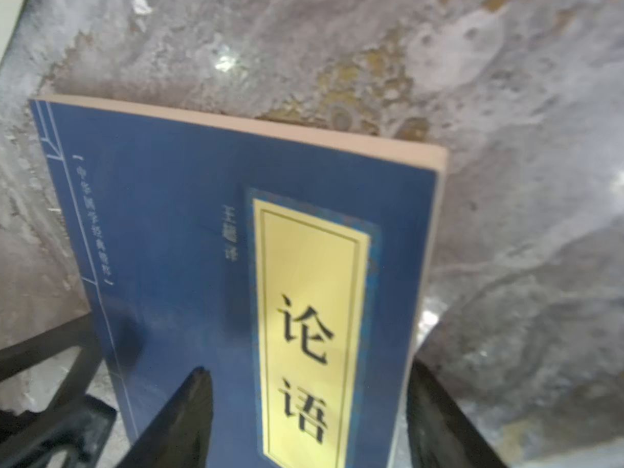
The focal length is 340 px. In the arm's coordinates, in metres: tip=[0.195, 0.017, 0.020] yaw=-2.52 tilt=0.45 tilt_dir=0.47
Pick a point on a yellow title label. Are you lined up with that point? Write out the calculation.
Yellow title label: pixel (312, 253)
Going straight down, the gripper lands at: (319, 381)
Offset right in the picture ≈ -0.002 m
Offset up in the picture ≈ 0.038 m
Picture right, in the arm's axes = (cos(yaw), sin(yaw)) = (cos(-2.52), sin(-2.52)) = (-0.813, -0.582)
Picture up, in the arm's axes = (-sin(yaw), cos(yaw)) = (0.582, -0.813)
Move = offset right × picture right + offset up × picture up = -0.002 × (-0.813, -0.582) + 0.038 × (0.582, -0.813) = (0.024, -0.030) m
New position = tip + move = (0.195, 0.017) + (0.024, -0.030) = (0.219, -0.013) m
Length of the move = √(0.024² + (-0.030)²) = 0.038 m
Lined up (within 0.02 m)? 0.038 ≥ 0.02, so no
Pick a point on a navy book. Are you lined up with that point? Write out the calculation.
Navy book: pixel (251, 232)
Going straight down, the gripper lands at: (319, 381)
Offset right in the picture ≈ -0.020 m
Offset up in the picture ≈ 0.039 m
Picture right, in the arm's axes = (cos(yaw), sin(yaw)) = (cos(-2.52), sin(-2.52)) = (-0.813, -0.582)
Picture up, in the arm's axes = (-sin(yaw), cos(yaw)) = (0.582, -0.813)
Move = offset right × picture right + offset up × picture up = -0.020 × (-0.813, -0.582) + 0.039 × (0.582, -0.813) = (0.039, -0.020) m
New position = tip + move = (0.195, 0.017) + (0.039, -0.020) = (0.234, -0.003) m
Length of the move = √(0.039² + (-0.020)²) = 0.044 m
Lined up (within 0.02 m)? 0.044 ≥ 0.02, so no
